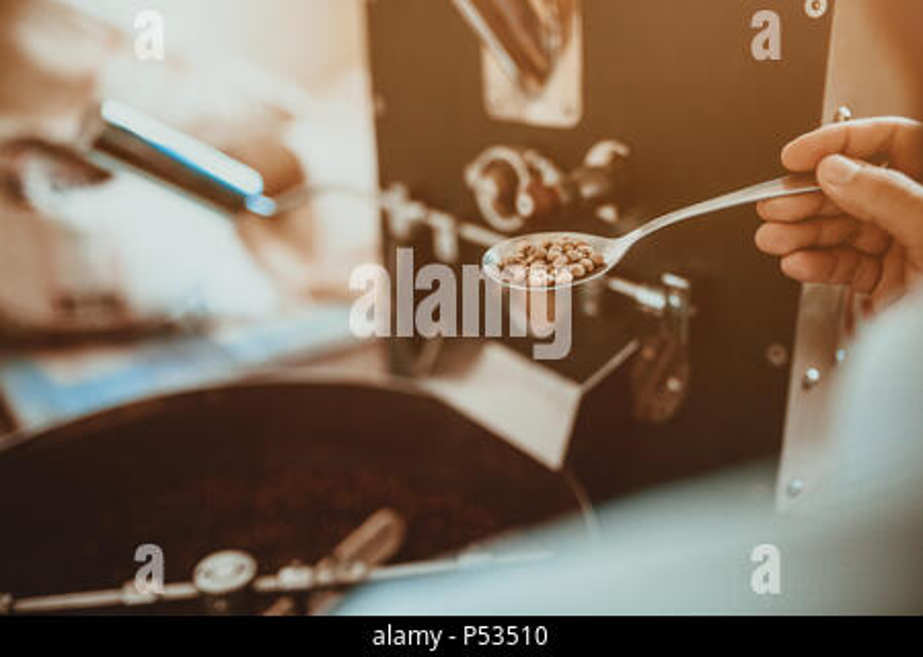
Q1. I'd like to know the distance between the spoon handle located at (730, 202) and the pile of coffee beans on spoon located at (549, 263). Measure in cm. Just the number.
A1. 8.1

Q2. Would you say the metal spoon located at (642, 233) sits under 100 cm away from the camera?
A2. Yes

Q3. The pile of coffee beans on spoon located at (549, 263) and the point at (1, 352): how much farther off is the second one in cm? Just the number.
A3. 13.1

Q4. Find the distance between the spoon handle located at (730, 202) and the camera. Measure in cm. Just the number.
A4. 46.3

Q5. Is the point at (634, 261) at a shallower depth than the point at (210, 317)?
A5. Yes

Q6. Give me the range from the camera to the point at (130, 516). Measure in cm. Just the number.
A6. 58.2

